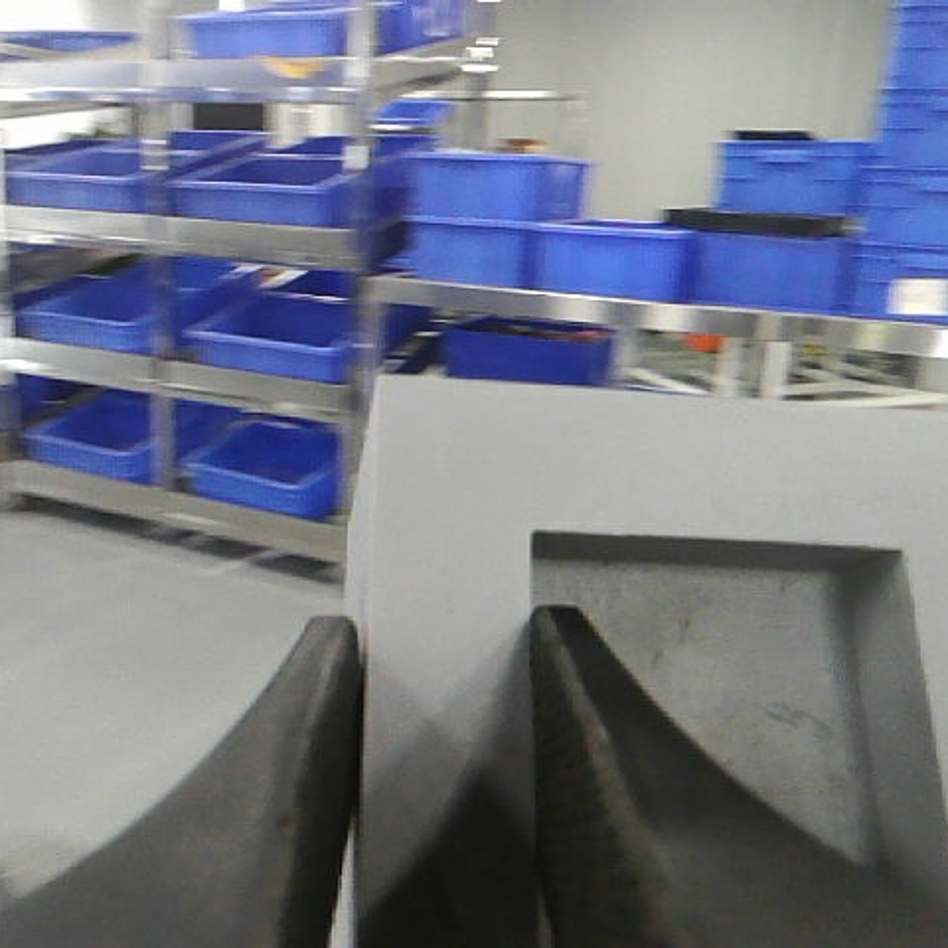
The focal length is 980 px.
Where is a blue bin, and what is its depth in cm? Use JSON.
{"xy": [767, 176], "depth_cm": 221.8}
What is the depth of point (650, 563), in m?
0.14
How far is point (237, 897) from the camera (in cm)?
6.6
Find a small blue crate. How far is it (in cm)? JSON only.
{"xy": [921, 206], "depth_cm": 203.1}
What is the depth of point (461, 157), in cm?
231.7
